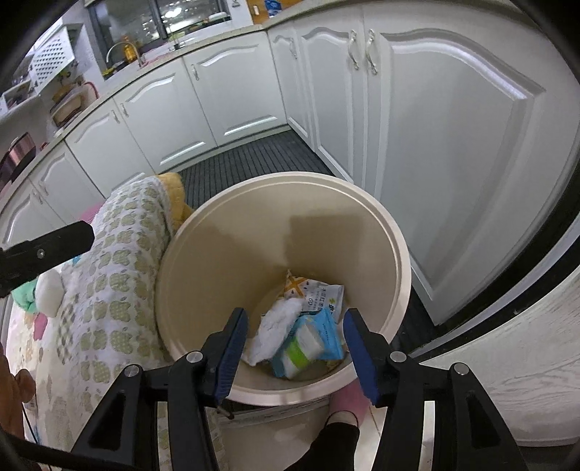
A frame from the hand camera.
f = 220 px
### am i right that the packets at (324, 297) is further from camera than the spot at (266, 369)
yes

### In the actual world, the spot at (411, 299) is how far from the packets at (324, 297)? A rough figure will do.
31cm

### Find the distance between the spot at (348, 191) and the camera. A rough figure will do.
25cm

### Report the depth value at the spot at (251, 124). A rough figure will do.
118cm

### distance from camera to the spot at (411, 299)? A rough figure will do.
55cm

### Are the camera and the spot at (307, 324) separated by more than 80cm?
no

